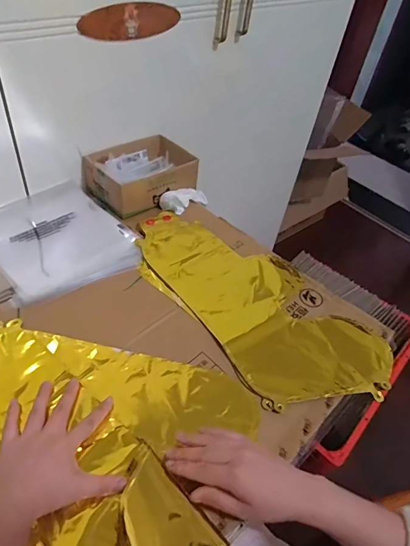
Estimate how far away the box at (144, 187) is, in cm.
74.2
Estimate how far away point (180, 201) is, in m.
0.74
